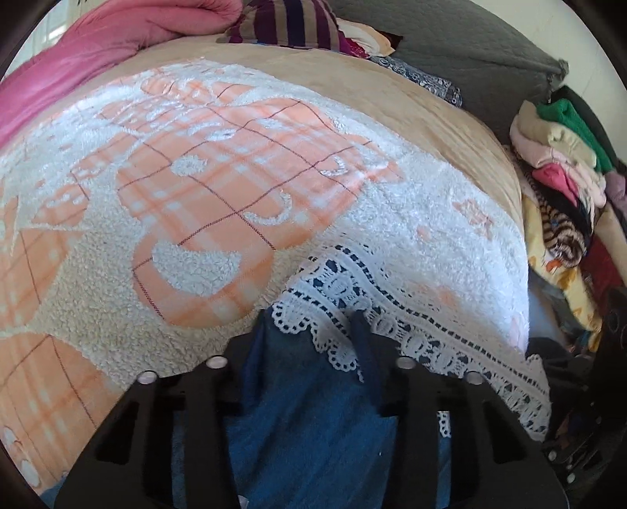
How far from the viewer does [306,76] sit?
0.338 metres

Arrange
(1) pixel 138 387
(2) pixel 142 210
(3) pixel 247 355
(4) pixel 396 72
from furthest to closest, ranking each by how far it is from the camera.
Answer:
(4) pixel 396 72 → (2) pixel 142 210 → (3) pixel 247 355 → (1) pixel 138 387

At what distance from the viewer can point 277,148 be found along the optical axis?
185 millimetres

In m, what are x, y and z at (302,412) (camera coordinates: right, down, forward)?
(-0.004, 0.064, 0.086)

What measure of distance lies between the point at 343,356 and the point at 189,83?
334 millimetres

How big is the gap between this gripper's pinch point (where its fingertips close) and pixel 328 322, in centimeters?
2.8

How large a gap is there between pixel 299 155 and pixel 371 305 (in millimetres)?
137

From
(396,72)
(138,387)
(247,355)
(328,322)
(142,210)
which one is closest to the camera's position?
(138,387)

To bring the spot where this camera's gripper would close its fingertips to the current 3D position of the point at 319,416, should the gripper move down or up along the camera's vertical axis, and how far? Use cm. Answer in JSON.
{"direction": "down", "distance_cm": 3.2}

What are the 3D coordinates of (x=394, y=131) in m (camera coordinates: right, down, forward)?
(0.110, -0.169, 0.276)

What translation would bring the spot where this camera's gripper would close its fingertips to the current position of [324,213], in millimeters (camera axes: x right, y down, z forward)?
(9, -65, 28)

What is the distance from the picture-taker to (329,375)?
9.7cm

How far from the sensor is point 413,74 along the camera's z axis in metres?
0.657

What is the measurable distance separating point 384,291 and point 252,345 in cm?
6.7

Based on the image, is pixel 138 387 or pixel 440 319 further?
pixel 440 319

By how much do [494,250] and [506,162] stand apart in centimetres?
47.3

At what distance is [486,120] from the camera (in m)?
0.713

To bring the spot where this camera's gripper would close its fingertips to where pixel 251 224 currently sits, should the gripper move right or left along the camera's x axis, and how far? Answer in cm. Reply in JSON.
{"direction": "left", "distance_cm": 3.6}

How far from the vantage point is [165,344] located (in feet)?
0.315

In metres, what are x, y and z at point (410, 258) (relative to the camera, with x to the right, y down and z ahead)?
(0.068, 0.000, 0.155)

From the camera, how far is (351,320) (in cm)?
10.5

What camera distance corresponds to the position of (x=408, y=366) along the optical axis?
2.86 inches

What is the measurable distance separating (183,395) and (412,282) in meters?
0.138

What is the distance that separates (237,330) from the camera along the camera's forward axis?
110mm

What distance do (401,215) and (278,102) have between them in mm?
178

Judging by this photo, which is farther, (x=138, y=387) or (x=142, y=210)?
(x=142, y=210)
